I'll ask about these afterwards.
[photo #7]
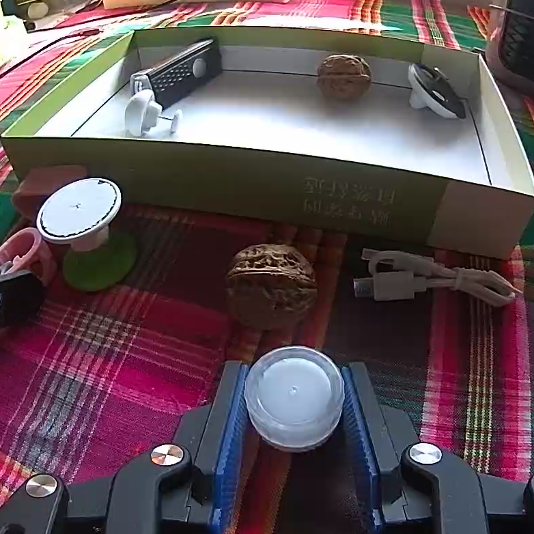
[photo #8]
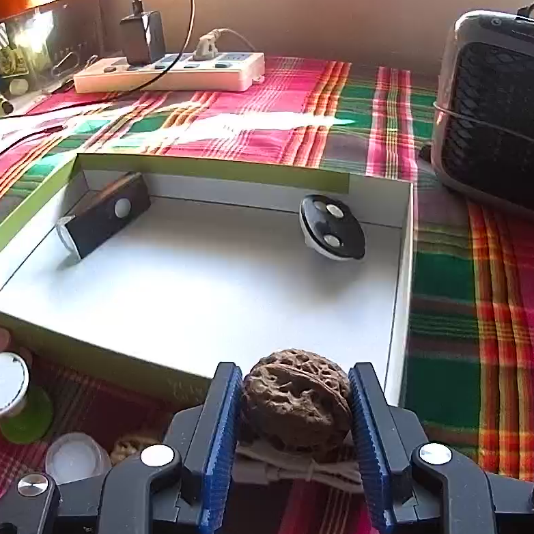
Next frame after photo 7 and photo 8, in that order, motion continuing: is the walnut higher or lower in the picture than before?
lower

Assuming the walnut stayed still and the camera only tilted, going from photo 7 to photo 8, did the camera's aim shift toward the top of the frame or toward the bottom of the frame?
toward the top of the frame

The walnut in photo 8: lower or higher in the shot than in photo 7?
lower

